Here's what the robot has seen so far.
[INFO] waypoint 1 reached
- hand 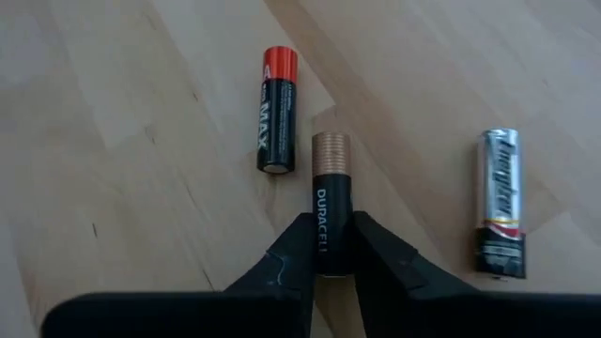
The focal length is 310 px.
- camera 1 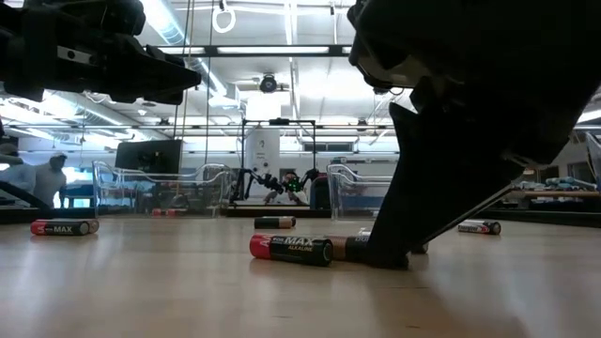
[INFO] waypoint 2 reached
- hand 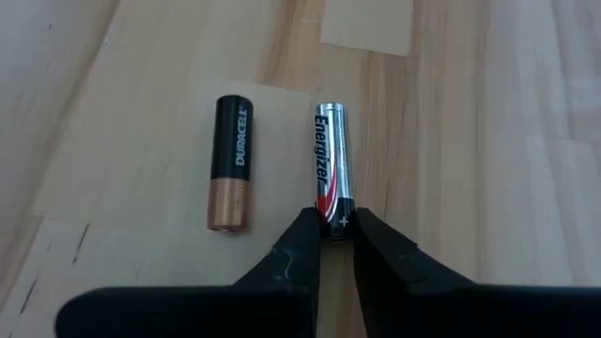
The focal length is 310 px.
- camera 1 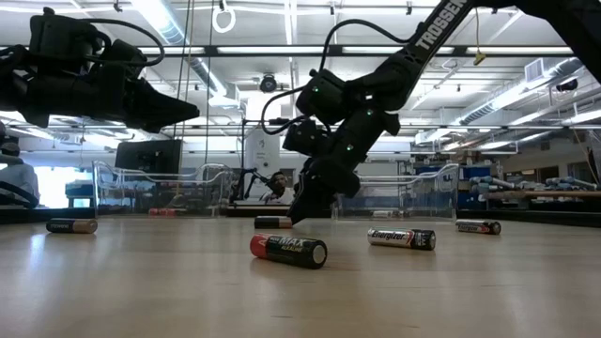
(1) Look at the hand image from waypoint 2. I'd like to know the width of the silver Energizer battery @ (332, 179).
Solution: 1.2 cm
